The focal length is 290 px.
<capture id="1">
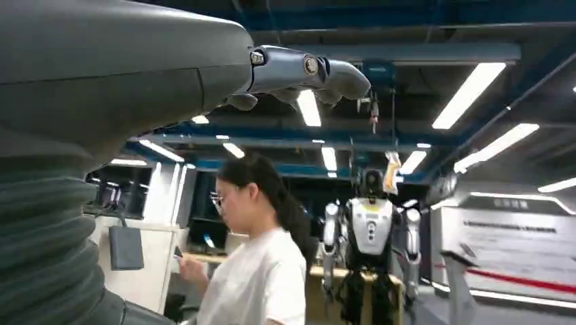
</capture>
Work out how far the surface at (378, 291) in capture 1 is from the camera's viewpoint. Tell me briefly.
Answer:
Roughly 1.9 metres from the viewpoint.
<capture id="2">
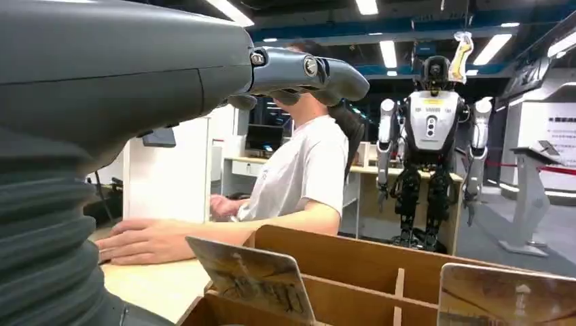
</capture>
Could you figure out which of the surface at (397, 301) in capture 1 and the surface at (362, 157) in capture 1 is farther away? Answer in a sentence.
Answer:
The more distant is the surface at (362, 157) in capture 1.
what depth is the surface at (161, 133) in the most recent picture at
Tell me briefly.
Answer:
Depth: 0.5 metres.
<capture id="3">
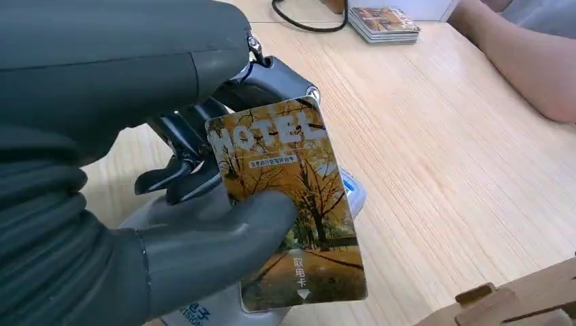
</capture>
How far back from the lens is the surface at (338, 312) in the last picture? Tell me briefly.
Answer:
0.2 metres from the camera.
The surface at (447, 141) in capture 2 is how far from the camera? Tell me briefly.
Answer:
Roughly 1.7 metres.
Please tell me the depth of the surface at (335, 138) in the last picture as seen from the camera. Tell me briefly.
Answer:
Depth: 0.3 metres.
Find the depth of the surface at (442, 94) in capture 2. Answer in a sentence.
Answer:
It's about 1.7 metres away.
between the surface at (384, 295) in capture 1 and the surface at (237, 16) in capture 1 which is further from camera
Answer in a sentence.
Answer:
I think the surface at (237, 16) in capture 1.
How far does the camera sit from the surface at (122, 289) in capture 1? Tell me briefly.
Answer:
Roughly 0.5 metres.
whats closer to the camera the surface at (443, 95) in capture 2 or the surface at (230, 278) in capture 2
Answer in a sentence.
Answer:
The surface at (230, 278) in capture 2 is nearer.
